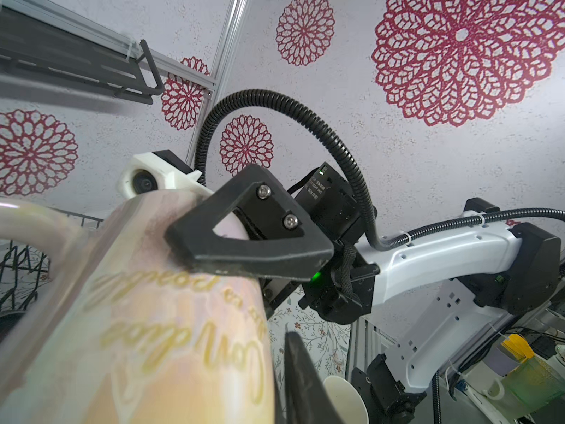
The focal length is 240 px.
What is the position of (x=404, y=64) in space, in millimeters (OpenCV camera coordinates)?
(305, -347, 604)

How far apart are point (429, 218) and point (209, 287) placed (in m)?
0.720

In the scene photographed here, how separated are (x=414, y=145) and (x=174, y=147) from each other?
71.4 centimetres

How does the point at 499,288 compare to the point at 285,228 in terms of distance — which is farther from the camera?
the point at 499,288

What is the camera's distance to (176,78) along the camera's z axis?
64.7 cm

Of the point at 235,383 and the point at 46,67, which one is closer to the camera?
the point at 235,383

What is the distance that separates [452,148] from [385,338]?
535mm

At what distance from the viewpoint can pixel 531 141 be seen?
555 mm

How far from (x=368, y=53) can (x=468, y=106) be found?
27.0 centimetres

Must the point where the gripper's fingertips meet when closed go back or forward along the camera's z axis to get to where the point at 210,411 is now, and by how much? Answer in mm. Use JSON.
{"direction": "back", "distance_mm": 42}

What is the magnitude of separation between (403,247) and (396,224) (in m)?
0.468

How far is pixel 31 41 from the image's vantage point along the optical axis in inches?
12.42

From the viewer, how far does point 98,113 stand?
1.665ft

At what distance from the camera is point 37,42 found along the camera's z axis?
0.322 meters

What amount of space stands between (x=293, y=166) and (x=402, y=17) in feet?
1.436

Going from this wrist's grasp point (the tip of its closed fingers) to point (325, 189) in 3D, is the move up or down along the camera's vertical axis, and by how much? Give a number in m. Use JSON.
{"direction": "up", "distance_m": 0.068}

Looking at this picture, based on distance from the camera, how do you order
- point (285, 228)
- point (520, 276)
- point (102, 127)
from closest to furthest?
point (285, 228) < point (520, 276) < point (102, 127)

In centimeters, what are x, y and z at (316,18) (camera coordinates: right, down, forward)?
(9.1, -49.2, 64.4)

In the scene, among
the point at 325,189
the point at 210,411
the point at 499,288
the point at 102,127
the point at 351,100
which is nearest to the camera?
the point at 210,411

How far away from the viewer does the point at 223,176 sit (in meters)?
0.855

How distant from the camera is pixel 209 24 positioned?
0.651 meters

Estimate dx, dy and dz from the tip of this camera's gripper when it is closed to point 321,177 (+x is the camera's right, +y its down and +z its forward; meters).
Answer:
(0.037, -0.078, 0.116)

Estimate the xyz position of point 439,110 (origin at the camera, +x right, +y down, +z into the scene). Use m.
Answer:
(0.387, -0.237, 0.600)

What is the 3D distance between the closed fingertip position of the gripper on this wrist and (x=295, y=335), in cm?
3.9

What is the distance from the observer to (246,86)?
75.0cm

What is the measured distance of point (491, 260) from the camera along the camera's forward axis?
0.283 metres

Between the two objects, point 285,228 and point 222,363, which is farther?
point 285,228
